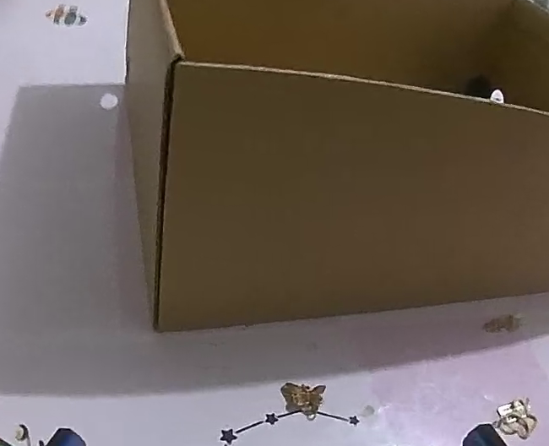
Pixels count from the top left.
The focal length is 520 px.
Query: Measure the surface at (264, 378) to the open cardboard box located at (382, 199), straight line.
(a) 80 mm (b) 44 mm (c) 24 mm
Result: a
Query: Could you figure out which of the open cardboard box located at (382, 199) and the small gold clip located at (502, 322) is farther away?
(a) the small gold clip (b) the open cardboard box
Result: a
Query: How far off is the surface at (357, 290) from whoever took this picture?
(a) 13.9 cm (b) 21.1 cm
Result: b
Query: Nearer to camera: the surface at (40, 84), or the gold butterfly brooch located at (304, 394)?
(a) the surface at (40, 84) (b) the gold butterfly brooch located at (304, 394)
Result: b
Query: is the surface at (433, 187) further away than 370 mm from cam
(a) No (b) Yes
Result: a
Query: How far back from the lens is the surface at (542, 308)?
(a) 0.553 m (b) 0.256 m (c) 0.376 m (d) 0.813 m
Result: b
